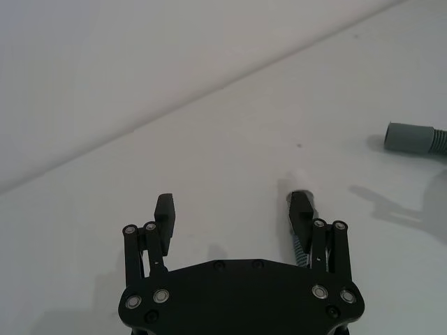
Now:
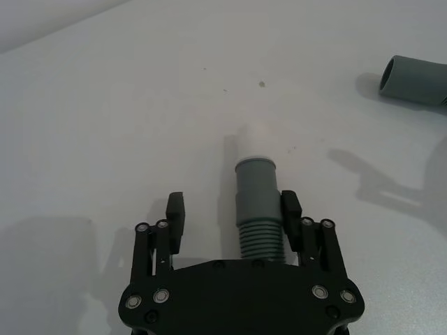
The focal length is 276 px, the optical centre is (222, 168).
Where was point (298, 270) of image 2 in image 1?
on the gripper
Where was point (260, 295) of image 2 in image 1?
on the gripper
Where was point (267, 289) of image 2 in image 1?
on the gripper
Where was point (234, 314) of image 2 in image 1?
on the gripper
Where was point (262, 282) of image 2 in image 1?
on the gripper
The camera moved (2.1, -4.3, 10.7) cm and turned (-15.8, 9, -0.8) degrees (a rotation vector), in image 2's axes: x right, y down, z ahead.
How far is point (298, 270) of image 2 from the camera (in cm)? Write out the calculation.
In image 1: it moves with the camera, so can't triangulate
Depth ~ 10.4 cm
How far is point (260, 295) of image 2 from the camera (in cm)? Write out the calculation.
In image 1: it moves with the camera, so can't triangulate
Depth ~ 9.5 cm
